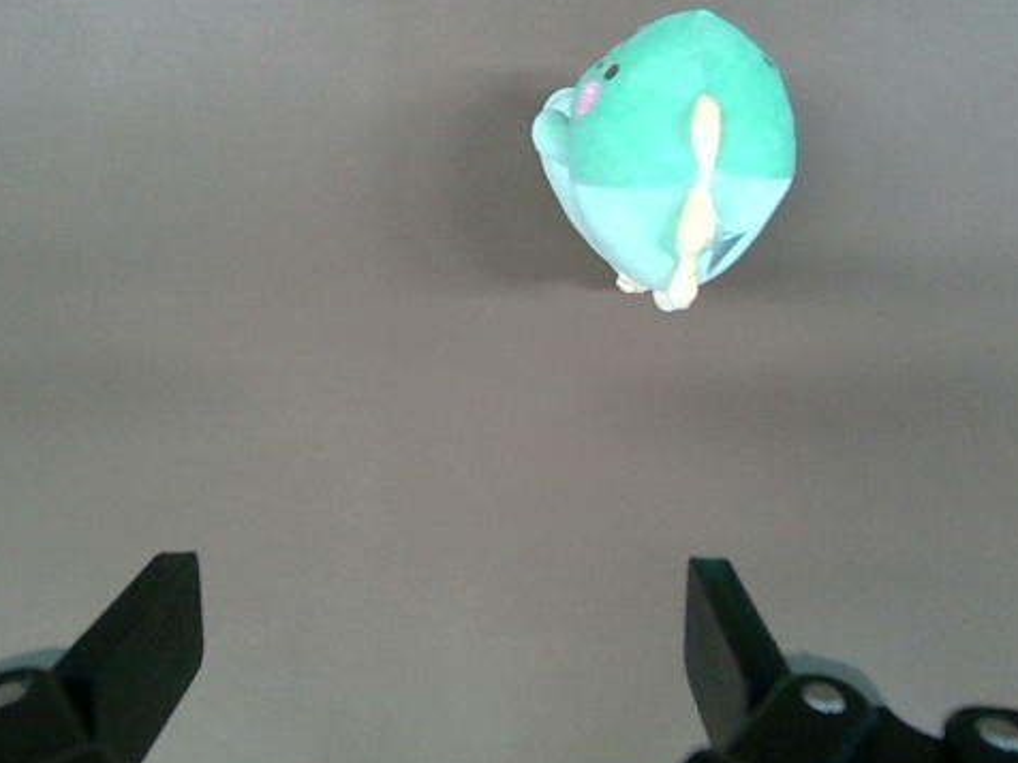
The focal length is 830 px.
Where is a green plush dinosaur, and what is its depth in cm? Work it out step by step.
Location: (674, 159)
Edge pixels: (606, 56), (749, 245)
Size in pixels = √((749 - 606)² + (245 - 56)²) = 237 px
Physical size ≈ 10.5 cm
Distance from the camera = focal length · physical size / size in pixels = 830 · 10.5 / 237 = 36.8 cm
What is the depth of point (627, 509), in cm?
57.4
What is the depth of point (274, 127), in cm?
52.4
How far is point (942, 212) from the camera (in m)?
0.526
